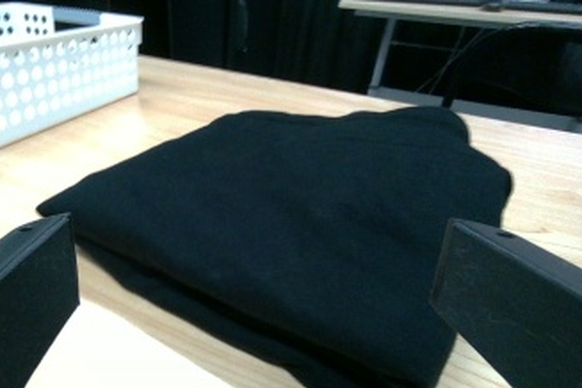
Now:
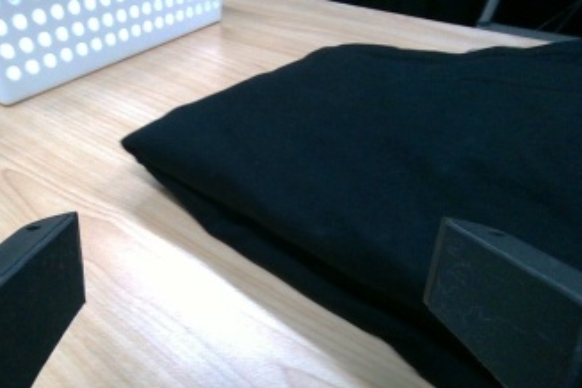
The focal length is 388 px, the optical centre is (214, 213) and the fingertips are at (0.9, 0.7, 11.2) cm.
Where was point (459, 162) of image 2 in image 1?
[332, 207]
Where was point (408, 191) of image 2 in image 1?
[289, 234]
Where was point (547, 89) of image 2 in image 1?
[398, 144]
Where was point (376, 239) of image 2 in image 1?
[262, 277]
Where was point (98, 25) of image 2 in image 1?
[17, 100]
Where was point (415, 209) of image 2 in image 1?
[294, 249]
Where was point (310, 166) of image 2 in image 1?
[208, 219]
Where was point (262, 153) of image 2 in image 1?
[167, 211]
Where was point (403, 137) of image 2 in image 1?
[288, 189]
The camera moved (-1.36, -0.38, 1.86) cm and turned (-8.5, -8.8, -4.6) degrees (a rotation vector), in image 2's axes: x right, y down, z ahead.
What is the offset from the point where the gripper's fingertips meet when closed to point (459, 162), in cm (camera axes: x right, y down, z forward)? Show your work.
Same point in image 1: (332, 207)
Lens distortion: small
Corrected for the turn = (332, 207) rotated by (8.5, 8.8, 4.6) degrees = (405, 159)
Parallax in x = 405 - 459 = -54 px
Pixels from centre = 405 - 214 = 191 px
Depth = (focal length * move right - pixels from centre * move ahead) / parallax = (388 * (-1.36) - 191 * 1.86) / (-54) = (-527.68 - 355.26) / (-54) = -882.94 / (-54) = 16.4 cm
Right of the camera = (x - centre x) * depth / focal length = (459 - 214) * 16.4 / 388 = 10.4 cm
Down from the camera = (y - centre y) * depth / focal length = (162 - 213) * 16.4 / 388 = -2.2 cm
From the fingertips = (right, down, depth) - fingertips = (10.4, -2.2, 16.4) - (0.9, 0.7, 11.2) = (9.5, -2.9, 5.2) cm
If I closed now, would that point be between the fingertips? no
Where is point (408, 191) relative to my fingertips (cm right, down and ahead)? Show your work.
Same point in image 1: (289, 234)
Lens distortion: small
Corrected for the turn = (289, 234) rotated by (8.5, 8.8, 4.6) degrees = (354, 185)
Parallax in x = 354 - 408 = -54 px
Pixels from centre = 354 - 214 = 140 px
Depth = (focal length * move right - pixels from centre * move ahead) / parallax = (388 * (-1.36) - 140 * 1.86) / (-54) = (-527.68 - 260.4) / (-54) = -788.08 / (-54) = 14.6 cm
Right of the camera = (x - centre x) * depth / focal length = (408 - 214) * 14.6 / 388 = 7.3 cm
Down from the camera = (y - centre y) * depth / focal length = (191 - 213) * 14.6 / 388 = -0.8 cm
From the fingertips = (right, down, depth) - fingertips = (7.3, -0.8, 14.6) - (0.9, 0.7, 11.2) = (6.4, -1.5, 3.4) cm
If I closed now, would that point be between the fingertips? no
